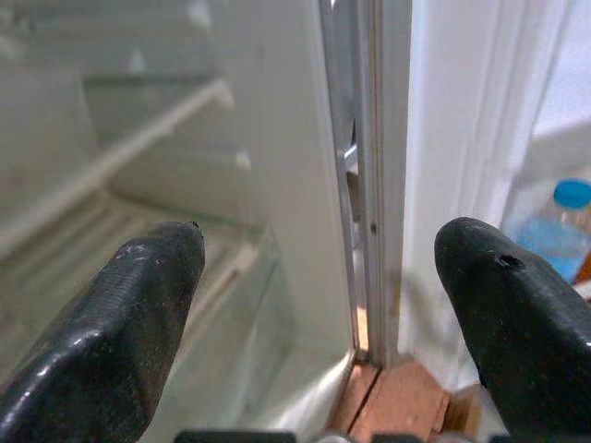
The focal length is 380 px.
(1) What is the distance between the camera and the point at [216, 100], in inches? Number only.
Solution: 12.1
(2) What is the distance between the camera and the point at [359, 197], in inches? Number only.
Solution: 12.8
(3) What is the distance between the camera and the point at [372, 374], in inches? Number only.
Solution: 20.6
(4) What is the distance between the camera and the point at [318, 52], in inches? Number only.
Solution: 10.0
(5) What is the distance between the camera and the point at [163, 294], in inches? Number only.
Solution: 2.9
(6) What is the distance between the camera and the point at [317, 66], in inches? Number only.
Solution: 10.3
